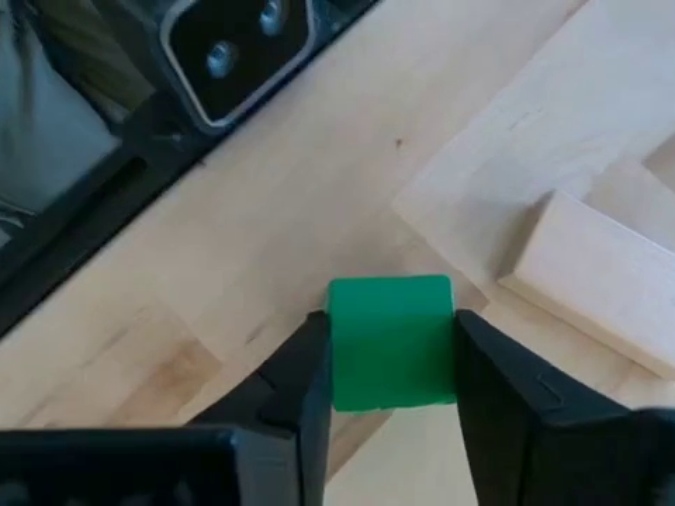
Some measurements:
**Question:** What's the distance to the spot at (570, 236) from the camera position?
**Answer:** 13.0 centimetres

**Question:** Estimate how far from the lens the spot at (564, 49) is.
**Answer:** 15.5 centimetres

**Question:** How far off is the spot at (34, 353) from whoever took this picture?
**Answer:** 13.1 centimetres

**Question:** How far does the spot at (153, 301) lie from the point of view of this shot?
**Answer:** 13.5 centimetres

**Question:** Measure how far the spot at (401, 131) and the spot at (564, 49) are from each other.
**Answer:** 6.6 centimetres

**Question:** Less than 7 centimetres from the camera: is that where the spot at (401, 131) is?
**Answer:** no

